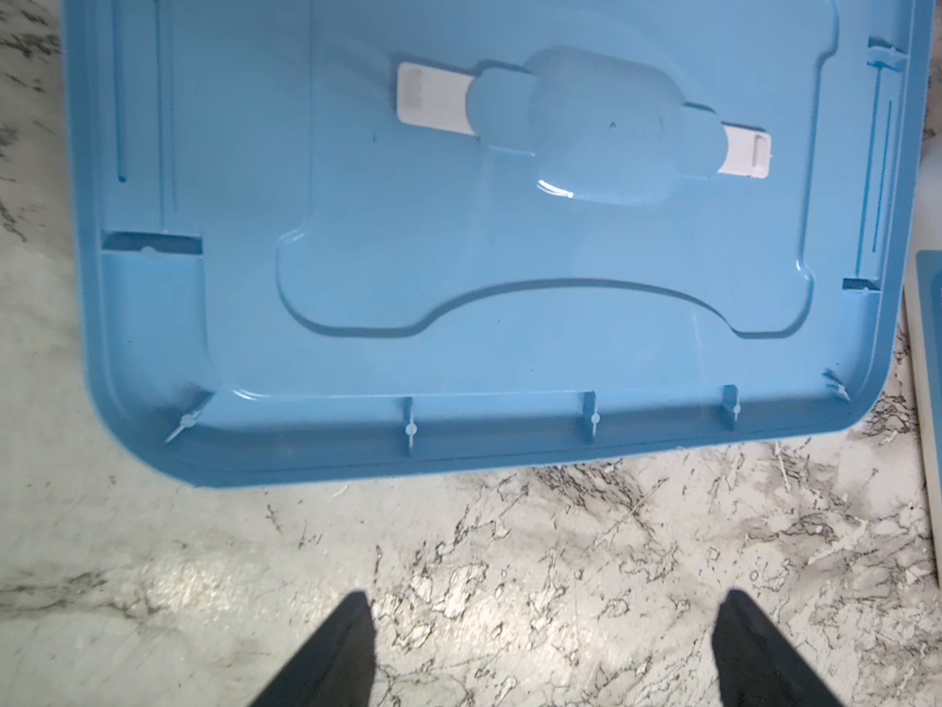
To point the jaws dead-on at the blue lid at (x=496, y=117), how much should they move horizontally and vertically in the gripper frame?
left: 0.5 inches, up: 2.6 inches
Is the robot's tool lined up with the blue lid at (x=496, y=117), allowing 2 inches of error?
no
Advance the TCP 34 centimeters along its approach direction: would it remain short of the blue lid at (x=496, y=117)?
no
